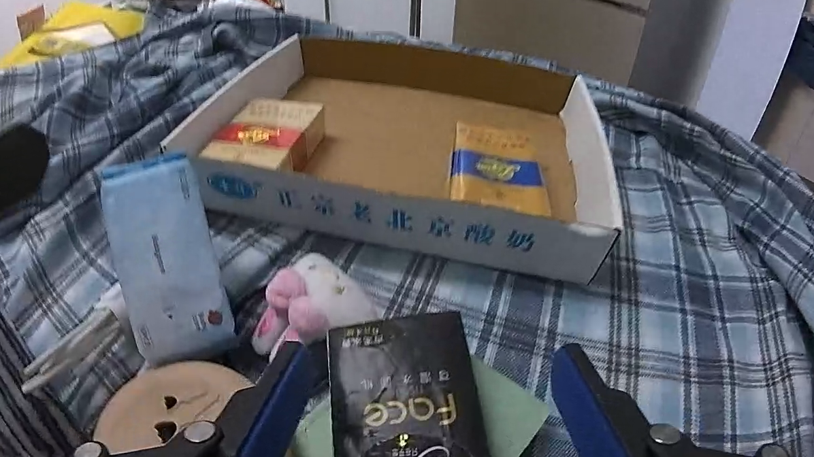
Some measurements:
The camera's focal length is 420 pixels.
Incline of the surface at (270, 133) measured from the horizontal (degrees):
3
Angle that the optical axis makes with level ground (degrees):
44
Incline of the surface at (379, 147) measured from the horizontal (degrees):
1
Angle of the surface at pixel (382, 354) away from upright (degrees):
85
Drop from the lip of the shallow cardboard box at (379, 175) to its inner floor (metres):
0.039
